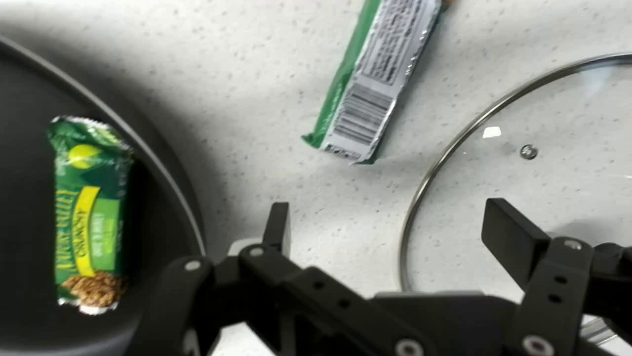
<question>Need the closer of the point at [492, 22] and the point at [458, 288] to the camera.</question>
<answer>the point at [492, 22]</answer>
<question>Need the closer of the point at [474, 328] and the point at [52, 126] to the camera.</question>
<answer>the point at [474, 328]</answer>
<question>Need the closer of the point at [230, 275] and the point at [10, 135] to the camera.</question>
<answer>the point at [230, 275]</answer>
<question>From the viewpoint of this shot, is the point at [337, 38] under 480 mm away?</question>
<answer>yes</answer>
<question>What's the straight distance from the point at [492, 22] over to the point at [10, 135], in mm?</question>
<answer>299 mm</answer>
